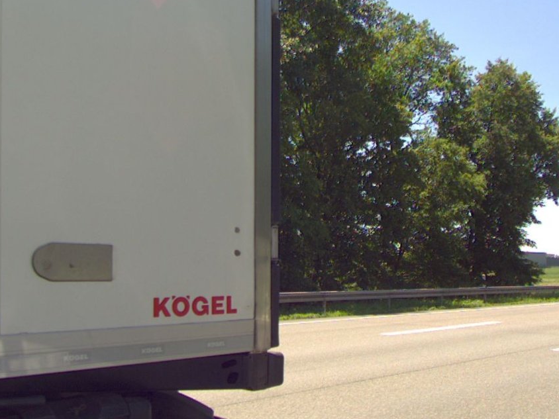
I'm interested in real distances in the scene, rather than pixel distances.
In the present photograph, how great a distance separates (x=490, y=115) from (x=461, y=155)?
30.6 feet

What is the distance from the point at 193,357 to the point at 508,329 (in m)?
8.97

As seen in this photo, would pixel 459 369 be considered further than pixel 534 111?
No

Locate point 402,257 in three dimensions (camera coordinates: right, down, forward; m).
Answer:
(7.45, 2.92, 41.56)

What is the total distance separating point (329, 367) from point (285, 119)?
290 inches

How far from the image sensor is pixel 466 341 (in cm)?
1360

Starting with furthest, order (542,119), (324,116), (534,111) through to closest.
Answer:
(542,119)
(534,111)
(324,116)

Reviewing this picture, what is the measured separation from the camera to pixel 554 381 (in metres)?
8.94

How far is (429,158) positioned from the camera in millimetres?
40110

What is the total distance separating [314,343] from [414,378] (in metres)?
3.89

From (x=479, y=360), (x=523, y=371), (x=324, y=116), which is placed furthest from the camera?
(x=479, y=360)

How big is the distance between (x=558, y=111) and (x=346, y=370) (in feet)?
153

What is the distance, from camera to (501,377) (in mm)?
9143

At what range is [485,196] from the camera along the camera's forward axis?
47.4 metres

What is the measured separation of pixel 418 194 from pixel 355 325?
19476 mm

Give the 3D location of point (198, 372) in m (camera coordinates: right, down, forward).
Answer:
(-1.14, 2.23, 9.09)

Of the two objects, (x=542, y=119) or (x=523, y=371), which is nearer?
(x=523, y=371)

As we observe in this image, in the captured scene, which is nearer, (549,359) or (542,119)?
(549,359)

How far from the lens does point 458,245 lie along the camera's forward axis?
4235 centimetres

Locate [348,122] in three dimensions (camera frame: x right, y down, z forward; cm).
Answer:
(32, -39, 326)

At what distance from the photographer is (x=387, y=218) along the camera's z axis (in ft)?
114

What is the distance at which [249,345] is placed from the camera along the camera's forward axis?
1233 centimetres

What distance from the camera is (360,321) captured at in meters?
18.5
